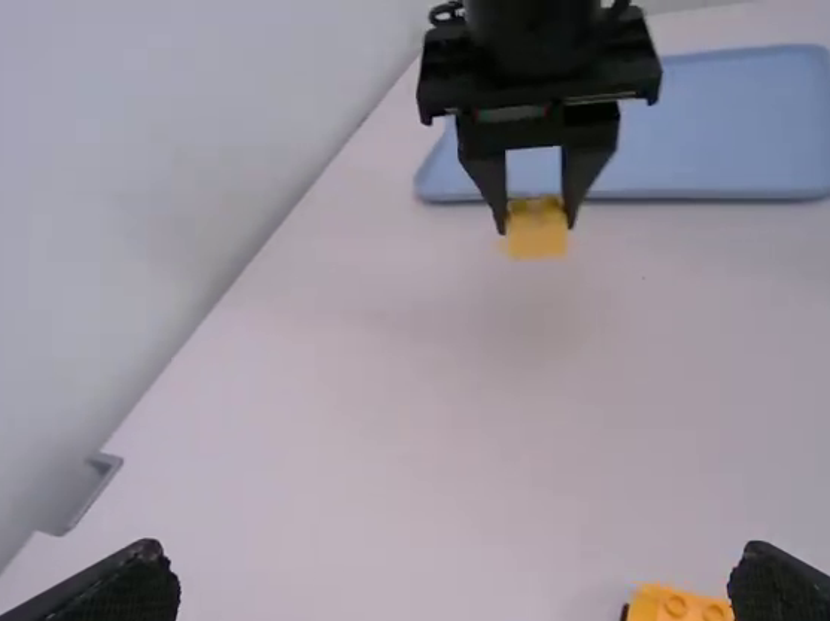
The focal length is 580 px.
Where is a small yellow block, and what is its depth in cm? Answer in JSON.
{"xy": [538, 231], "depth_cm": 30.5}
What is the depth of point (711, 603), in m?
0.255
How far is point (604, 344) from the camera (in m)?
0.400
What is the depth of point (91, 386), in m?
0.458
